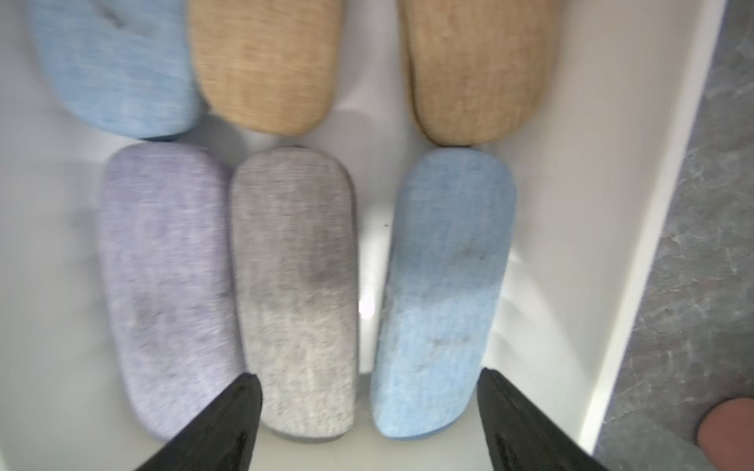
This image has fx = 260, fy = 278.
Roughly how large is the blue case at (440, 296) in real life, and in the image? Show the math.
Actual size ~ 15.1 cm
Endpoints: (417, 437), (466, 148)
Size in the image = sqrt((466 - 417)**2 + (437 - 148)**2) = 293 px
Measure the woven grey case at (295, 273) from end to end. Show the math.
Actual size ~ 14.9 cm
Endpoints: (290, 147), (302, 438)
Size in the image = sqrt((302 - 290)**2 + (438 - 147)**2) = 291 px
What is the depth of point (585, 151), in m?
0.106
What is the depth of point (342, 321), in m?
0.129
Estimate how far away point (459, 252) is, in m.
0.123
